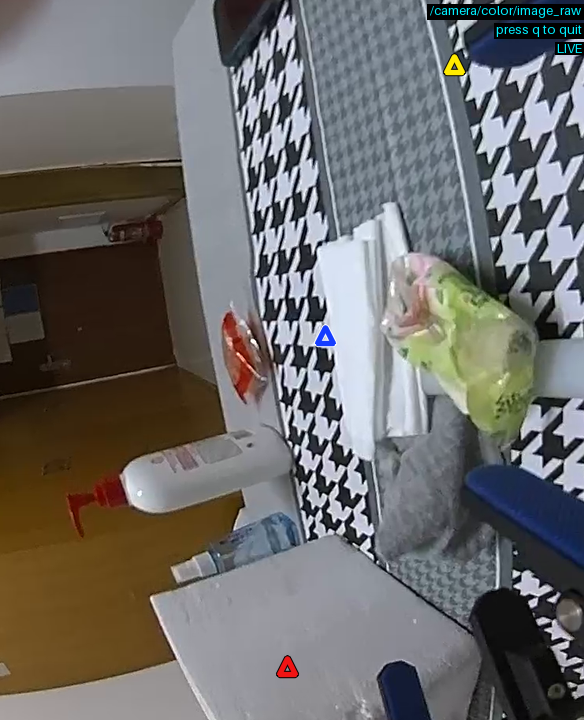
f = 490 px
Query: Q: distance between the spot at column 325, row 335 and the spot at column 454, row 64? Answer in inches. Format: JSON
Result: {"result_in": 7.7}
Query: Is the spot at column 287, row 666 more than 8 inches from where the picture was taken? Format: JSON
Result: {"result": true}
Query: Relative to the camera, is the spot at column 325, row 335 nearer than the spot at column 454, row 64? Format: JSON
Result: {"result": false}
